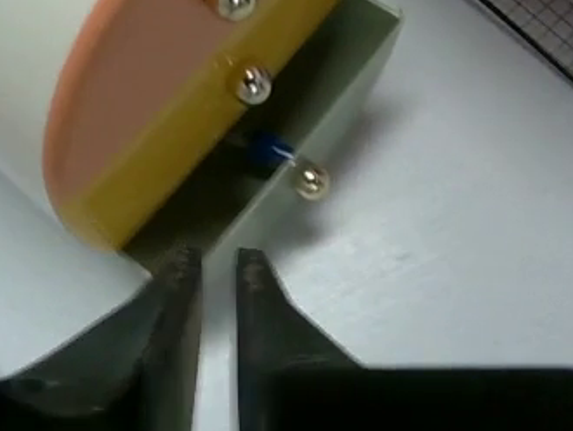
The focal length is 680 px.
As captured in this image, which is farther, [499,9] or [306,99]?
[499,9]

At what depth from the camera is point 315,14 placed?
0.38 meters

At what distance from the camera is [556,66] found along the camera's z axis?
1.629 ft

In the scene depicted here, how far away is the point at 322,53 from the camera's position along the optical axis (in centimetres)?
40.2

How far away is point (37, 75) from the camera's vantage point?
245 millimetres

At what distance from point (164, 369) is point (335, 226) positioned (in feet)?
1.22

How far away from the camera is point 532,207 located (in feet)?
1.53

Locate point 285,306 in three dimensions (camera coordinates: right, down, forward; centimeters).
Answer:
(0.0, 1.4, 10.5)

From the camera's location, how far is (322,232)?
46.4 centimetres

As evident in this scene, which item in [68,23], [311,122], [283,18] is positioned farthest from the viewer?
[311,122]

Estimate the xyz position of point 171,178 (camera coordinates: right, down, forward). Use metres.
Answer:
(-0.061, -0.020, 0.355)

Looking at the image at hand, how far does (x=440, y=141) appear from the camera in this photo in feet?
1.59

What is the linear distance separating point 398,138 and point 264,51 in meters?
0.16

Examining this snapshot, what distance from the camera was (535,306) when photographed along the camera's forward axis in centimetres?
44.7

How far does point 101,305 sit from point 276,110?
0.18m

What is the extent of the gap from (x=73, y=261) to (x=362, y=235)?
0.20 metres

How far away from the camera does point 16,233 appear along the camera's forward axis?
1.529ft

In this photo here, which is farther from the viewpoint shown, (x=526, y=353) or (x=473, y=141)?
(x=473, y=141)

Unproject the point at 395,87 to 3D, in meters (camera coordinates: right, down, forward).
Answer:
(0.078, -0.093, 0.497)

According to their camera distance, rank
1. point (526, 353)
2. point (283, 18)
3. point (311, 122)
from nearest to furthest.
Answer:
point (283, 18) < point (311, 122) < point (526, 353)

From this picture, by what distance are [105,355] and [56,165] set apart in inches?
7.82

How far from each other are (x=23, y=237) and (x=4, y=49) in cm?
24.4

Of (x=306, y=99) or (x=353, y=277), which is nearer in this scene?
(x=306, y=99)
